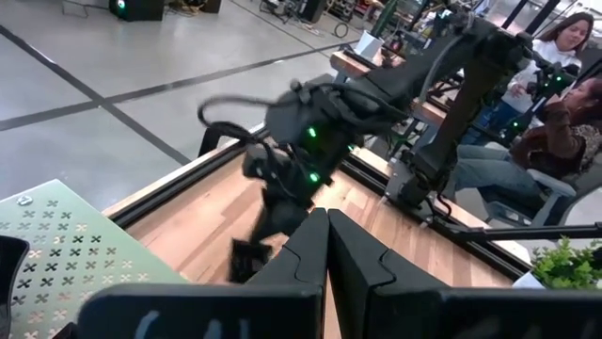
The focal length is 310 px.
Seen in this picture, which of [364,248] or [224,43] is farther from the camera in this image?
[224,43]

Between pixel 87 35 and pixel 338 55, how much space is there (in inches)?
85.65

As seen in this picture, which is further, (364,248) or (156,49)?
(156,49)

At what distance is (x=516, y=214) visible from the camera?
6.073ft

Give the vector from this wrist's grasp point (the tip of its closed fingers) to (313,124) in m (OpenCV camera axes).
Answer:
(0.002, -0.070, 0.222)

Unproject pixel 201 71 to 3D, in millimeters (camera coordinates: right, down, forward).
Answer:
(-931, -928, 2797)

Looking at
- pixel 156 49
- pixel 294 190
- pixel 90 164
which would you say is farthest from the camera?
pixel 156 49

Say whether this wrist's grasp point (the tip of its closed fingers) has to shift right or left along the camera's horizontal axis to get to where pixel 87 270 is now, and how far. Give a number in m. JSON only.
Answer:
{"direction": "left", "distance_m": 0.162}

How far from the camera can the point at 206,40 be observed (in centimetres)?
338.3

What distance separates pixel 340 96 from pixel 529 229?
54.3cm

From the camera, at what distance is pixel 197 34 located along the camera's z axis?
134.31 inches

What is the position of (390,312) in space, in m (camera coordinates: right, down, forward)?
(0.015, 0.024, 0.053)

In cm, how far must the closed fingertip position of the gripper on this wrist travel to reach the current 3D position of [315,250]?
3.8

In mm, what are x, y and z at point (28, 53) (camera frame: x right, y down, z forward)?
(-1822, -789, 2008)

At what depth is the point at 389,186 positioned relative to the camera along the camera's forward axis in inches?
29.35

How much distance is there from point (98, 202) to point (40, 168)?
1.059 feet

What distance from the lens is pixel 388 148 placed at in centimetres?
280.1

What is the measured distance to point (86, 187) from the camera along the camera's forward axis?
1.415m

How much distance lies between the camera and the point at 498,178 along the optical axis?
1850 mm

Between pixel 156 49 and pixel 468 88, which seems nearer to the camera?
pixel 468 88

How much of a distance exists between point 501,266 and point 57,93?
7.701 ft

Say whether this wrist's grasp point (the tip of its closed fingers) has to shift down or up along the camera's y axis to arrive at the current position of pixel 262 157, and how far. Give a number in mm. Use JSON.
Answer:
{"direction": "up", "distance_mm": 36}

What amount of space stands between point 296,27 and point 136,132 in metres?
4.296

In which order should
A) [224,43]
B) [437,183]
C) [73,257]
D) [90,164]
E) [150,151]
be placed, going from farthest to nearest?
1. [224,43]
2. [150,151]
3. [90,164]
4. [437,183]
5. [73,257]

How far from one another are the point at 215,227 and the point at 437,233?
51.4 centimetres

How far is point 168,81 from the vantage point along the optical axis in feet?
7.990

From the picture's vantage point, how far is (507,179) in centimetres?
183.5
